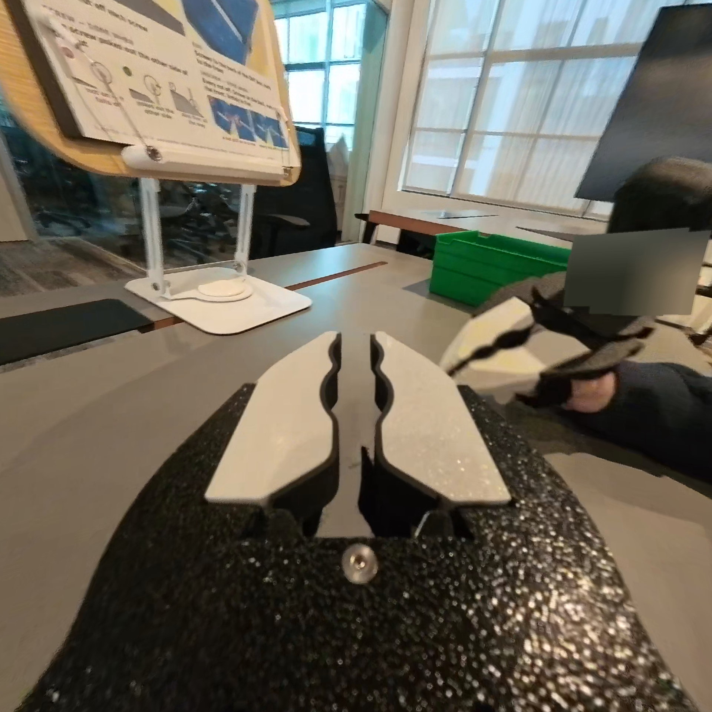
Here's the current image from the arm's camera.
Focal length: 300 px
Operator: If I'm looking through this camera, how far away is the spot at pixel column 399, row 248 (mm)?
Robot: 1008 mm
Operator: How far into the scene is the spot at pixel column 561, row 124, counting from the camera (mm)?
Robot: 3074 mm
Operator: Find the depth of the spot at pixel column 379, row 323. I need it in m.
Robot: 0.424 m
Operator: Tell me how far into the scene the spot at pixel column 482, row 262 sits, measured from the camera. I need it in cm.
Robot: 48.7 cm
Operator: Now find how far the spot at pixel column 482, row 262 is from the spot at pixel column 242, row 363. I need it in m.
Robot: 0.405 m
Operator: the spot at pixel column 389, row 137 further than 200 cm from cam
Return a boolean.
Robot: True
